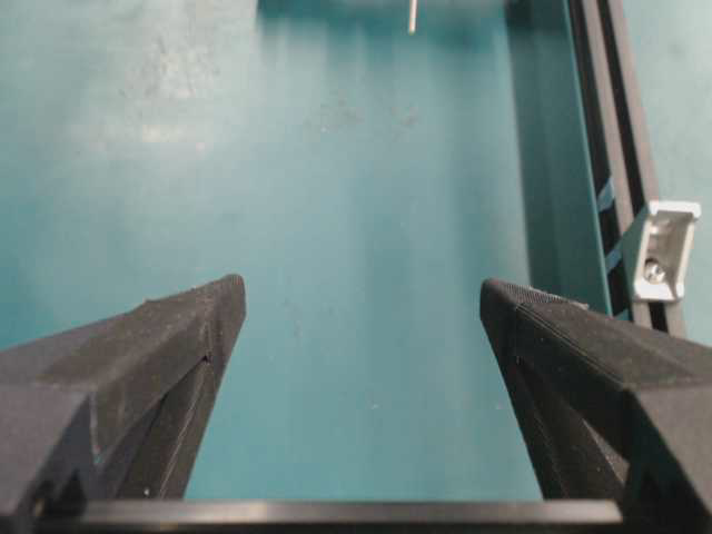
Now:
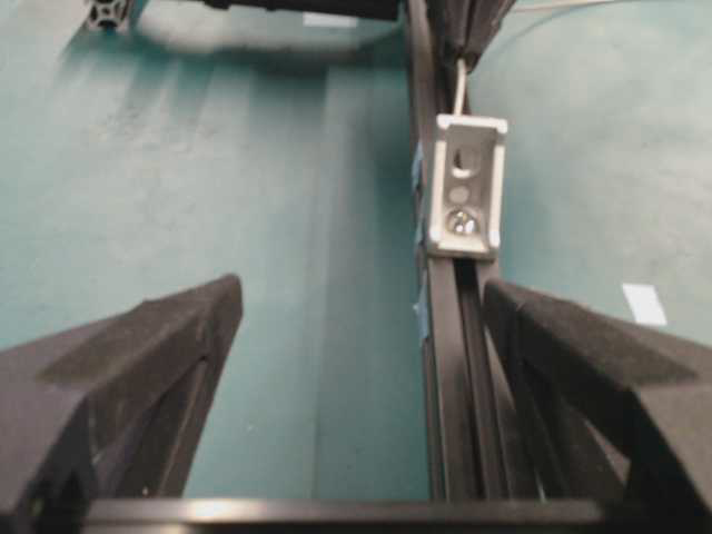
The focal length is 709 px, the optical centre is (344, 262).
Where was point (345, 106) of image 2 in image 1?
[515, 79]
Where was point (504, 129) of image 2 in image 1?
[698, 213]
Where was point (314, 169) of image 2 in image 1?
[501, 158]
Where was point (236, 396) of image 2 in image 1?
[483, 380]
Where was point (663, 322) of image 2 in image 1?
out of view
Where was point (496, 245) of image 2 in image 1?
[681, 294]
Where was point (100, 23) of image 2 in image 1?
out of view
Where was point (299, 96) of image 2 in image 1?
[474, 68]
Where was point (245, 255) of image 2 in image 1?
[464, 254]
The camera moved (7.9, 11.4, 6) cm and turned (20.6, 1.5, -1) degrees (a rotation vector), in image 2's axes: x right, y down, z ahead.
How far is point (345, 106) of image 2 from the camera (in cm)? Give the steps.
Match in image 1: (515, 79)
Lens distortion: small
With the camera's turn undone = (515, 79) rotated by (-20.6, -1.5, 1) degrees = (492, 341)
Parallax in y = 341 - 106 = 235 px
Pixels from centre = 341 - 262 = 79 px
Depth = (focal length * move down - pixels from centre * move ahead) / parallax = (709 * 11.4 - 79 * 6) / 235 = (8082.6 - 474) / 235 = 7608.6 / 235 = 32.4 cm
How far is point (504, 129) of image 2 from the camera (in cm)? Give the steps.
Match in image 1: (698, 213)
Lens distortion: small
With the camera's turn undone = (698, 213) rotated by (-20.6, -1.5, 1) degrees = (688, 479)
Parallax in y = 479 - 129 = 350 px
Pixels from centre = 479 - 262 = 217 px
Depth = (focal length * move down - pixels from centre * move ahead) / parallax = (709 * 11.4 - 217 * 6) / 350 = (8082.6 - 1302) / 350 = 6780.6 / 350 = 19.4 cm
